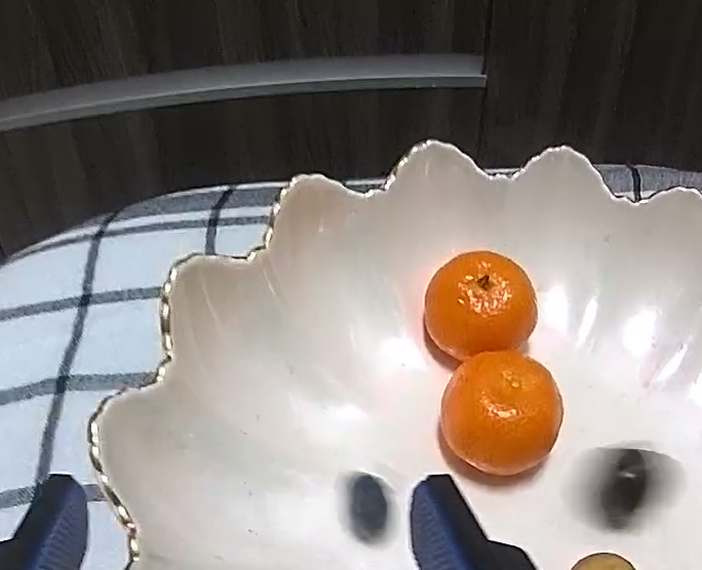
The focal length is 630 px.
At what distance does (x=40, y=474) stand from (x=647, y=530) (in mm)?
230

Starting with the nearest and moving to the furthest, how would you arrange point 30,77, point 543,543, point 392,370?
point 543,543 → point 392,370 → point 30,77

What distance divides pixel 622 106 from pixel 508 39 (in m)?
0.177

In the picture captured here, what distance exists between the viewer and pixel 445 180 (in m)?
0.263

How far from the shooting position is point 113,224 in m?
0.329

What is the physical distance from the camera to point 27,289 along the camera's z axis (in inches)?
11.36

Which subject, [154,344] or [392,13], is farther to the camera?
[392,13]

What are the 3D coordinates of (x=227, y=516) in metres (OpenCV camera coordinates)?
(-0.037, 0.072, 0.185)

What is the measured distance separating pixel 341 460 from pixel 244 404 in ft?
0.139

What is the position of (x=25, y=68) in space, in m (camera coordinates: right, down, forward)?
(-0.320, -0.227, 0.553)

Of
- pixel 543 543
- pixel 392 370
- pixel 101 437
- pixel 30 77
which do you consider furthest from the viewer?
pixel 30 77

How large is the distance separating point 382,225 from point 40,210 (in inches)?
21.90

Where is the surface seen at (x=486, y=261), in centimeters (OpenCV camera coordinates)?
(5.4, -0.9, 24.5)

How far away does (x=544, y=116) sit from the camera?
687 millimetres

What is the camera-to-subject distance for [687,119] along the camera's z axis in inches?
27.85

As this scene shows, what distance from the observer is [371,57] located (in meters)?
0.616

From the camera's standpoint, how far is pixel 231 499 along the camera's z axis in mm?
190

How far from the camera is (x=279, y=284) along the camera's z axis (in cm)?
23.0

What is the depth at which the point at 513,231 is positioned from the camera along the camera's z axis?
0.885 feet

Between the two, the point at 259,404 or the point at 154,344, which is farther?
the point at 154,344

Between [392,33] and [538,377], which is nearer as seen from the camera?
[538,377]

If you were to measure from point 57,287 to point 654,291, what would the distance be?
0.920ft

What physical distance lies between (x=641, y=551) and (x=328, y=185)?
181 mm
